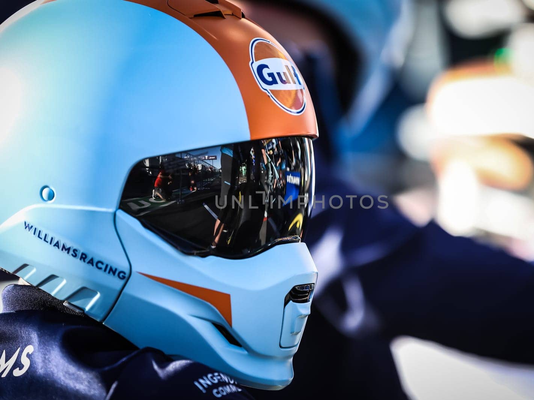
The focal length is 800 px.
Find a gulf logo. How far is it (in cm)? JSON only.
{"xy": [278, 76], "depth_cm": 67.7}
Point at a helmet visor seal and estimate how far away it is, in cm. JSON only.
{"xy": [226, 196], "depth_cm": 65.4}
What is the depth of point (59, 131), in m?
0.63
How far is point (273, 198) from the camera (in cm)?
67.8
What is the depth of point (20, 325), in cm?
63.8
